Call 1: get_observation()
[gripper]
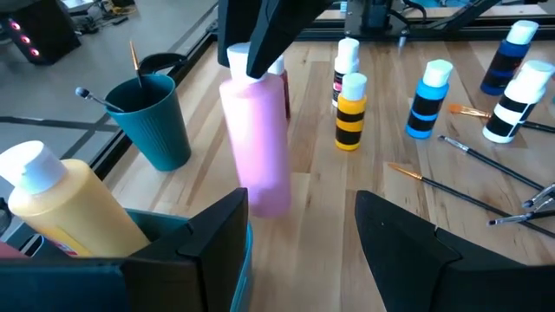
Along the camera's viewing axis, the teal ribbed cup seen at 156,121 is 31.2 cm out.
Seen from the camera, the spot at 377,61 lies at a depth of 52.7 cm.
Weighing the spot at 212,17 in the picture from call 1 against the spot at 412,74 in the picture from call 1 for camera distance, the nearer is the spot at 412,74 in the picture from call 1.
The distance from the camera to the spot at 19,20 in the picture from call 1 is 254.8 cm.
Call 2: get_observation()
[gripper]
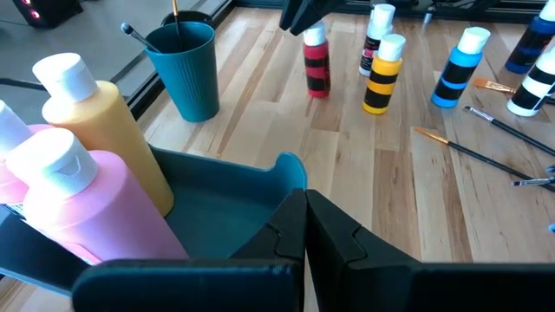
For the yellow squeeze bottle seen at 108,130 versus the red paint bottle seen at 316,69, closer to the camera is the yellow squeeze bottle.
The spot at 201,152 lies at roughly 34.5 cm from the camera.
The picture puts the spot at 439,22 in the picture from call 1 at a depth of 55.6 cm.
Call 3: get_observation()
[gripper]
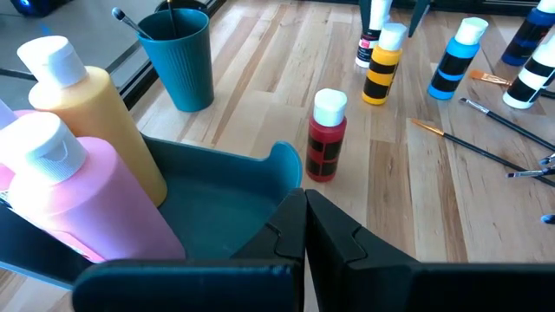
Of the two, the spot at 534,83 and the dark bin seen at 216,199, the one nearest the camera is the dark bin seen at 216,199.
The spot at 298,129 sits 35.0 cm from the camera.
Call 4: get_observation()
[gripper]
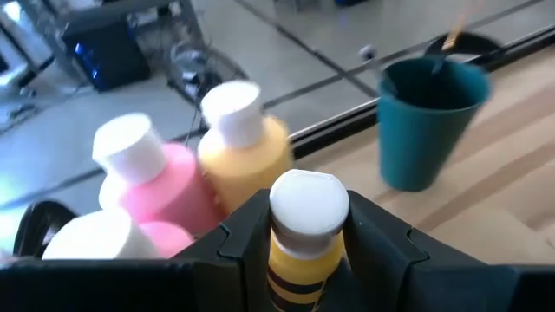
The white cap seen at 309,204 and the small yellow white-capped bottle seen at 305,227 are 0.8 cm apart.
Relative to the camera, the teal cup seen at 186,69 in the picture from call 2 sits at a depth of 31.3 cm.
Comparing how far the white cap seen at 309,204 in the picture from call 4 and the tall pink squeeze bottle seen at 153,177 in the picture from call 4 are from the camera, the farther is the tall pink squeeze bottle.
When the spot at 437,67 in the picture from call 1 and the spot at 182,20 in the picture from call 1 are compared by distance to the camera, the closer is the spot at 437,67 in the picture from call 1.
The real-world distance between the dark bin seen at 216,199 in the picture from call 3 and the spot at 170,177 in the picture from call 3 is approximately 5.8 cm.
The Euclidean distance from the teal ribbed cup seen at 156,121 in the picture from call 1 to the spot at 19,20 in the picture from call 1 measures 338.9 cm.
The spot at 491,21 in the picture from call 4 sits 238.8 cm from the camera.
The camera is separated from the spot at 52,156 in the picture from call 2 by 12.1 cm.
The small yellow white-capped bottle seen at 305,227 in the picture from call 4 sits 8.8 cm from the camera.
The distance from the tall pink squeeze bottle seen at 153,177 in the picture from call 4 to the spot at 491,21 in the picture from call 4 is 317.2 cm.
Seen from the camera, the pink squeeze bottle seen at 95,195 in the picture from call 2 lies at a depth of 13.7 cm.
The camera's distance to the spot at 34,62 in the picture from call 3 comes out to 16.1 cm.
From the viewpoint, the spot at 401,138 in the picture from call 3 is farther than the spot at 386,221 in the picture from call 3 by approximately 7.1 cm.
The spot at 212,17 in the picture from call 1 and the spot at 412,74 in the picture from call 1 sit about 336.8 cm from each other.
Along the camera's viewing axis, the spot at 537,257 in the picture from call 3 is 24.2 cm out.
